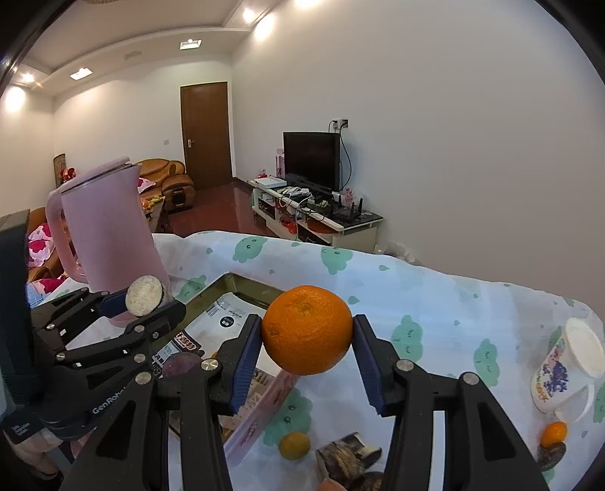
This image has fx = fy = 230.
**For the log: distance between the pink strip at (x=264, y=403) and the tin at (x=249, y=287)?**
0.167 m.

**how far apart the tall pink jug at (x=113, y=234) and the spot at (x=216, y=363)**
0.268 m.

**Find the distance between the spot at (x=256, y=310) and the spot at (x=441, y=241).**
1.236 m.

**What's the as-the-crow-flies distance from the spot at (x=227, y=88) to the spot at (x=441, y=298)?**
4.678 m.

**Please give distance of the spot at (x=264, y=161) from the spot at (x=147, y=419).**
3.156 m.

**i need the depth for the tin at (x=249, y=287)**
0.303 m.

